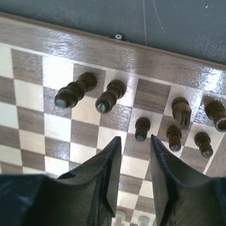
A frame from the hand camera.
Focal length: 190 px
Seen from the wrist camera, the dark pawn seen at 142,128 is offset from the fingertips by 0.2 inches right.
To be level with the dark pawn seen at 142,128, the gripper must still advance 0.8 inches.
